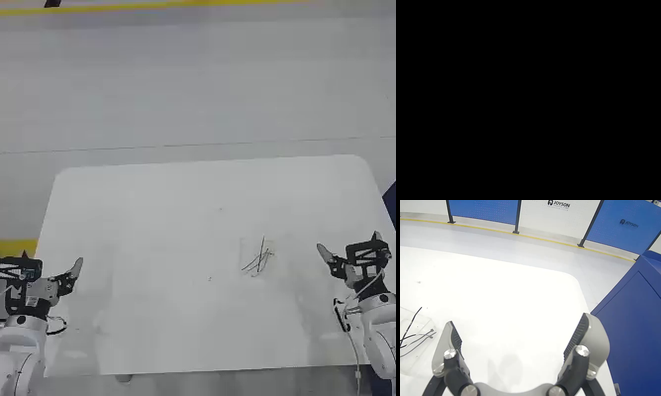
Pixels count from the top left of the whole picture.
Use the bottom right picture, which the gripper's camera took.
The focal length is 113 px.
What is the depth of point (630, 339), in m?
0.231
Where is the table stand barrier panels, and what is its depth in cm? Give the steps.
Pixel: (483, 204)
Edge pixels: (449, 206), (517, 206)
Apparent size = 517 − 449 = 68 px
True size ≈ 126.3 cm
Distance from the camera = focal length × true size / apparent size = 113 × 126.3 / 68 = 209.9 cm
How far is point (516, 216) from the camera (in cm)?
201.4
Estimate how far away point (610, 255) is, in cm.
223.1
